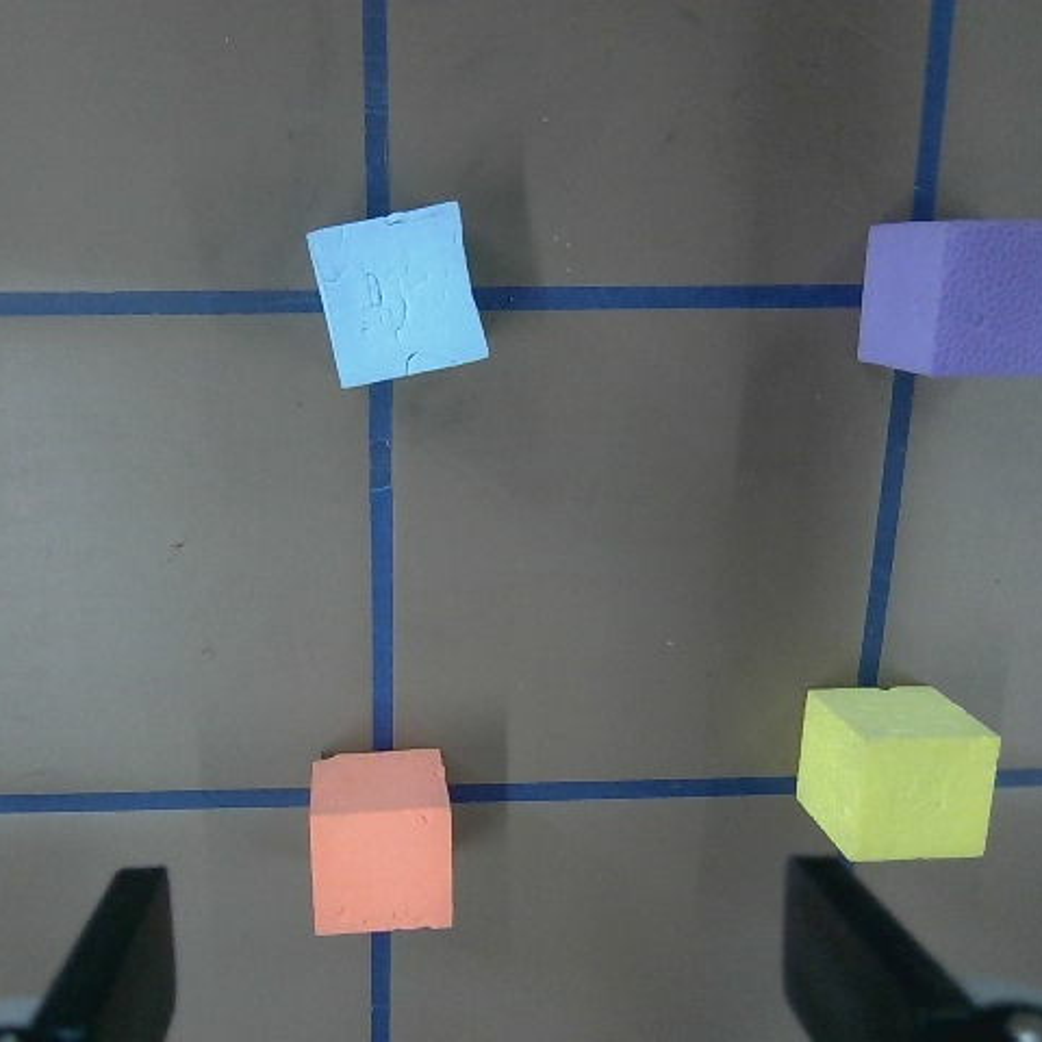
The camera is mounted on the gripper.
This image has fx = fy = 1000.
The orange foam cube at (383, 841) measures 0.061 m across.
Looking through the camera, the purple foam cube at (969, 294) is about 0.390 m away.
